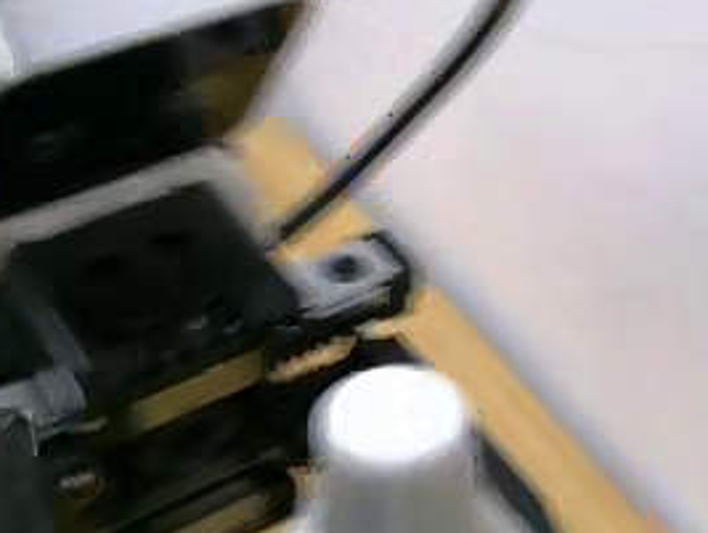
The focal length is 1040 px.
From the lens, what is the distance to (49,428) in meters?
0.136

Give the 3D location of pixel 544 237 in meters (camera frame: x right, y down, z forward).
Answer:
(0.080, -0.012, 0.444)

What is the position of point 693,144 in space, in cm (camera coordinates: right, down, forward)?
(11.0, -3.9, 34.4)

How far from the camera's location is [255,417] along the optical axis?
0.159 meters

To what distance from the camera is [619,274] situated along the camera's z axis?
1.318 ft

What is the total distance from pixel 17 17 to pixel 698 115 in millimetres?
272

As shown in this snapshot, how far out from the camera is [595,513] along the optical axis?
393mm

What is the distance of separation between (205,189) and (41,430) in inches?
1.85

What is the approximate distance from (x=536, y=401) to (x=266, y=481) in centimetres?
29.0

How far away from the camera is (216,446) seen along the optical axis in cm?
15.7

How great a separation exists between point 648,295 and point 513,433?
0.082 metres

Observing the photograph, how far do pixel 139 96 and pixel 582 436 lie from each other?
1.126ft

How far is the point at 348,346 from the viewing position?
0.536ft

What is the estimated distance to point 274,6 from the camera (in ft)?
0.393

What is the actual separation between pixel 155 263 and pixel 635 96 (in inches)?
9.95

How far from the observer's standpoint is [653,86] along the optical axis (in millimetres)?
354

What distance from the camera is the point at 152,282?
150mm

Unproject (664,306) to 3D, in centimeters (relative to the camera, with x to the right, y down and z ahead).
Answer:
(11.2, 1.5, 38.1)
